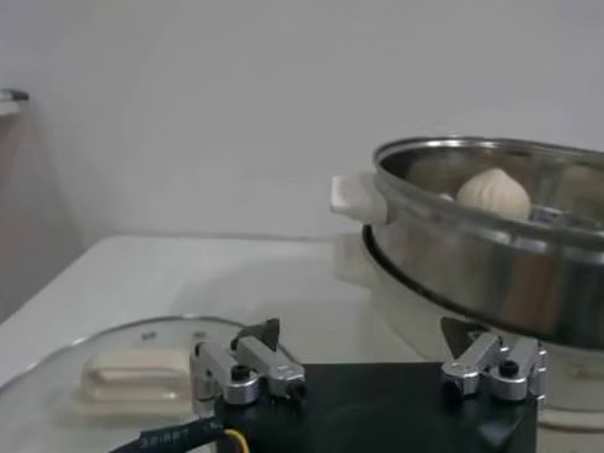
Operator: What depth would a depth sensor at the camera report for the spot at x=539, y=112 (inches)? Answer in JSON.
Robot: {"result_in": 23.3}
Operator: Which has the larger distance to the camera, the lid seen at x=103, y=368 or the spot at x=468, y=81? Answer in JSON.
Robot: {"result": "spot at x=468, y=81"}
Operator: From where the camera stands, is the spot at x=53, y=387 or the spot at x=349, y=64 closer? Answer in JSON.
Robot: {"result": "spot at x=53, y=387"}
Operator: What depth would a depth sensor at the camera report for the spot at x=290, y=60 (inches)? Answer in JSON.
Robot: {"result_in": 23.3}
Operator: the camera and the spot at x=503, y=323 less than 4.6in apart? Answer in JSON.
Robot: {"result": false}
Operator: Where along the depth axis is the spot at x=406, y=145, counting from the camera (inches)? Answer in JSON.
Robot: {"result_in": 16.1}
